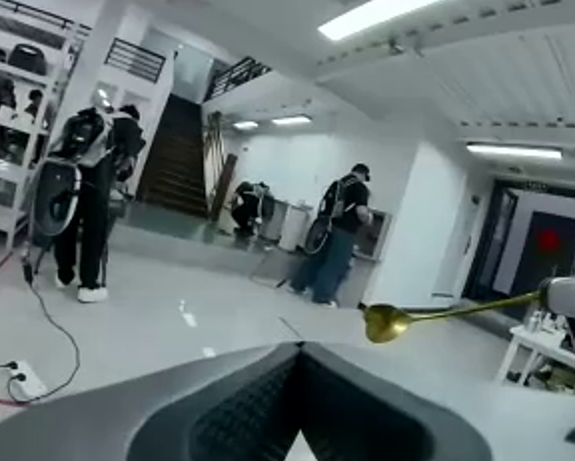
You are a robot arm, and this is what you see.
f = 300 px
Tell me how far into the scene the point at x=62, y=338 sits, measured from the camera. I need it in meters. Leave out the unit. -> 1.46
Checking: how far is the point at x=220, y=264 from my camera right now (meters)? Leave out the unit. -> 3.76
Any idea how far the point at x=208, y=148 is from the point at x=42, y=354 (meters)? Leave out the unit. -> 4.83
What distance is the point at x=426, y=46 from the camera at (meters)? Leave out the unit. -> 2.13
Camera-to-point at x=564, y=86 range (meters)? Leave out the unit. -> 2.03
Looking at this photo, what's the depth of the point at x=42, y=354 (meters)? Leave out the unit. -> 1.27
Tell me how far into the scene the point at x=434, y=172 sits, measured from the camera. I need it in meters. Leave out the unit. -> 3.85
